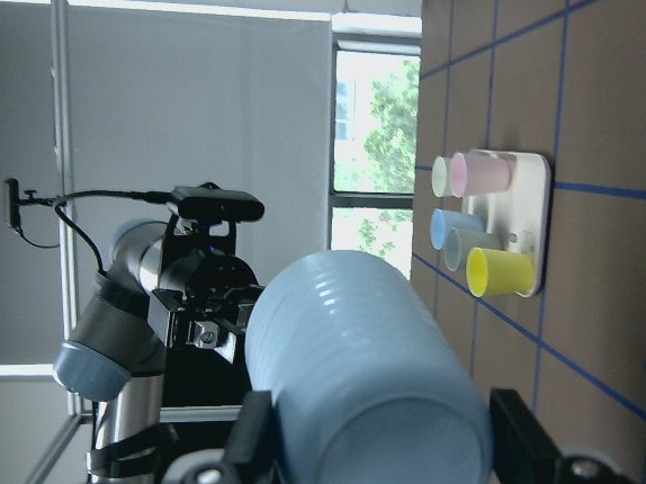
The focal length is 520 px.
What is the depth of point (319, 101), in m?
2.361
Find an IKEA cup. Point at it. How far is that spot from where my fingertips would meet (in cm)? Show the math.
Where the fingertips would meet: at (381, 418), depth ≈ 16.0 cm
IKEA cup: at (476, 172), depth ≈ 85.9 cm
Forward = object depth - fingertip depth = 85.9 - 16.0 = 69.9 cm
Right of the fingertips ≈ 20.4 cm
Down from the fingertips ≈ -14.3 cm
Total distance = sqrt(forward^2 + right^2 + down^2) = sqrt(69.9^2 + 20.4^2 + (-14.3)^2) = 74.2 cm
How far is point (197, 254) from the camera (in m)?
0.445
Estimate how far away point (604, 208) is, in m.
0.635
